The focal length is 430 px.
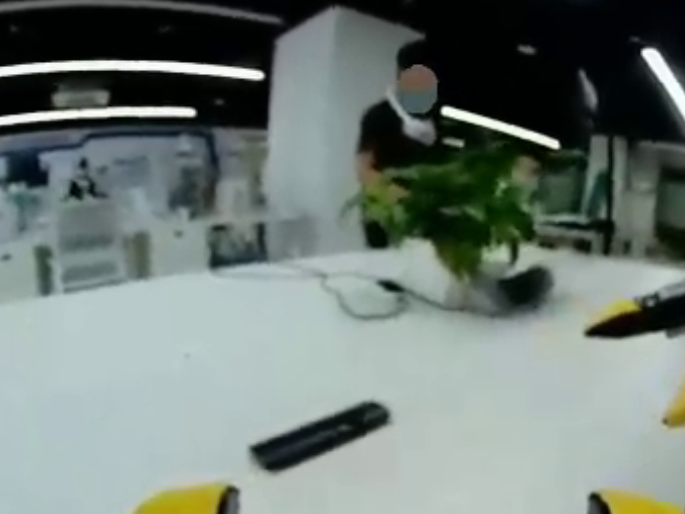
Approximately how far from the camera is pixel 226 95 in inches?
165.42

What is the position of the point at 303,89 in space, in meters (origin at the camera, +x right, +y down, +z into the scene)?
(-0.380, -1.444, 3.512)

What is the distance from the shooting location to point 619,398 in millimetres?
417

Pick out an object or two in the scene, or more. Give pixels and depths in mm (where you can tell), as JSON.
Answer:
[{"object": "cable", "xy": [359, 289]}, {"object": "white table", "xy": [55, 406]}, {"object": "potted green plant", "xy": [462, 216], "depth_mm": 761}, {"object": "slim black remote control", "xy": [321, 434], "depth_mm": 381}, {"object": "person", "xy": [397, 134], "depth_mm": 1641}]

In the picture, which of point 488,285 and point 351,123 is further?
point 351,123

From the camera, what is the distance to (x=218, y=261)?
134.15 inches

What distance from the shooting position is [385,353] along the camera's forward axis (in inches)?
23.83

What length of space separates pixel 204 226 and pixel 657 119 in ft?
13.30

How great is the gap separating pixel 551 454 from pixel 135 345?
0.60 meters

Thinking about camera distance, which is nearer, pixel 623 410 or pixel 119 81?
pixel 623 410

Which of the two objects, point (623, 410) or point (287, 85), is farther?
point (287, 85)

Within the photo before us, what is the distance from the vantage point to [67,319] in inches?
28.94

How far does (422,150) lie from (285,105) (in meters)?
2.50

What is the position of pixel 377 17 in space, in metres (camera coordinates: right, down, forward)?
(0.228, -2.135, 3.370)

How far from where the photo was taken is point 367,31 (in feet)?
10.89

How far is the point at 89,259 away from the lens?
2401 mm

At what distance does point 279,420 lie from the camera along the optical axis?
0.42m

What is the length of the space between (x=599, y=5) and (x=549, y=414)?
3.64m
